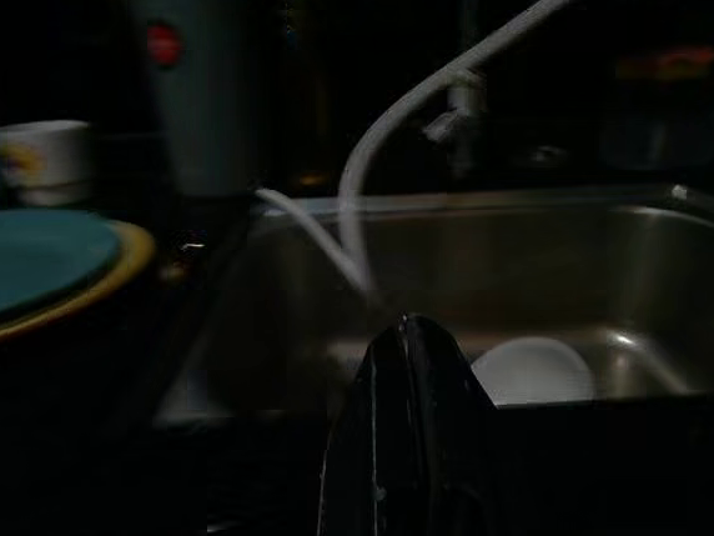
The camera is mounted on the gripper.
Prompt: Do you see a white bowl anywhere? Yes or no?
Response: yes

Prompt: Let me know the depth of point <277, 326>.
Response: 52.9 cm

Prompt: Quick one: depth of point <295, 335>?
Response: 55.9 cm

